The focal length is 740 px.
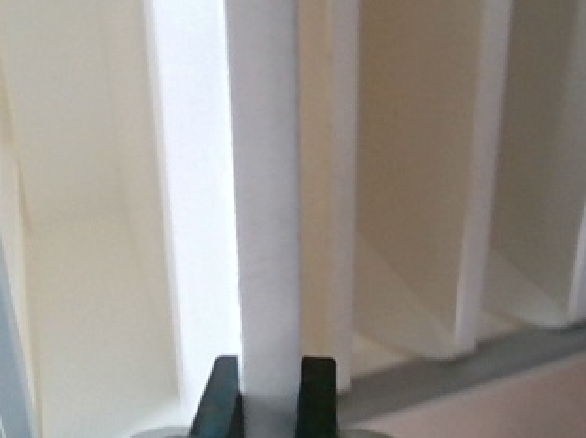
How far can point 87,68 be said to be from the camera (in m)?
0.335

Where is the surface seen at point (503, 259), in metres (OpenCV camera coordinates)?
(0.119, 0.023, 0.413)

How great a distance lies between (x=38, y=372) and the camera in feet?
1.023

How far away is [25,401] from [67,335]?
77 millimetres

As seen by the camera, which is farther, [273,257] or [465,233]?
[465,233]

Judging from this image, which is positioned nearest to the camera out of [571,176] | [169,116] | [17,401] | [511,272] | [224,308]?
[224,308]

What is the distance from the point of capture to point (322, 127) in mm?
281

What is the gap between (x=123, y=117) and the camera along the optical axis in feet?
1.159

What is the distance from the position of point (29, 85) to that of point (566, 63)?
24.9 cm

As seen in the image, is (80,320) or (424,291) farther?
(424,291)

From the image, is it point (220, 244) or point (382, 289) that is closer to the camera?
point (220, 244)

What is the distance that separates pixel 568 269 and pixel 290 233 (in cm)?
27.7

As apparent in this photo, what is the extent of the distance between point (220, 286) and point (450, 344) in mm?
237

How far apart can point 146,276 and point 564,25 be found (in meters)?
0.236

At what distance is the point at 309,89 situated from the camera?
278mm

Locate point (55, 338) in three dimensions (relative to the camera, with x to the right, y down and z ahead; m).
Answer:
(-0.107, 0.054, 0.341)

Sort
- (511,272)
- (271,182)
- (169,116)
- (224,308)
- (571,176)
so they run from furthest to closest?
1. (511,272)
2. (571,176)
3. (169,116)
4. (224,308)
5. (271,182)

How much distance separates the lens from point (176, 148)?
9.03 inches

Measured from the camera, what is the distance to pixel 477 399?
1.722 feet

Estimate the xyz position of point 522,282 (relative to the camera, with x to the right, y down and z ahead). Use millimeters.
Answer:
(125, 34, 398)

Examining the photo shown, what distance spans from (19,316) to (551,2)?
0.266 meters

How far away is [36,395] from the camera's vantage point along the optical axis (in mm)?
293

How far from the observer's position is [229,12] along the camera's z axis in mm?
104
